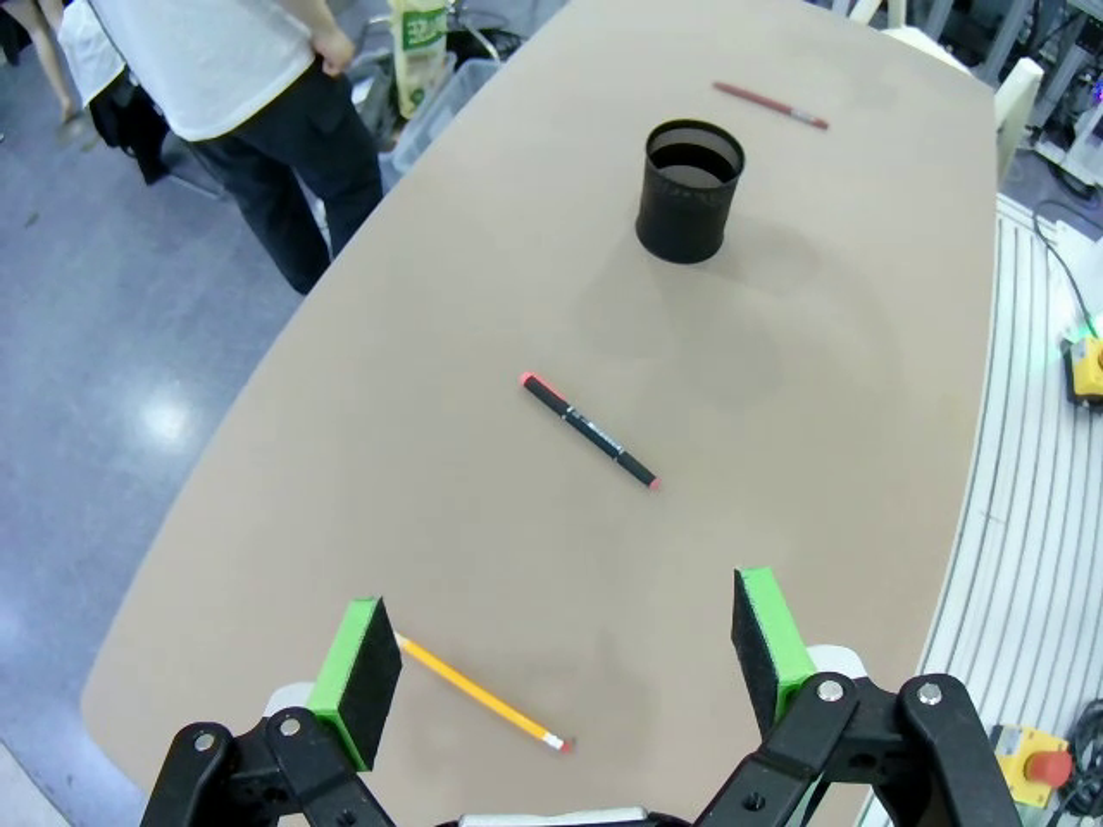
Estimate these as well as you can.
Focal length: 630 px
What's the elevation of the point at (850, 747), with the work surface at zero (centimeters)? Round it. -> 35 cm
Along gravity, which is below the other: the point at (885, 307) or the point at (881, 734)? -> the point at (885, 307)
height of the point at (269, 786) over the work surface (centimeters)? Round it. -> 35 cm
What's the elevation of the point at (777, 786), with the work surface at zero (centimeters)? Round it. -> 37 cm
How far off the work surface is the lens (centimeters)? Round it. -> 45 cm
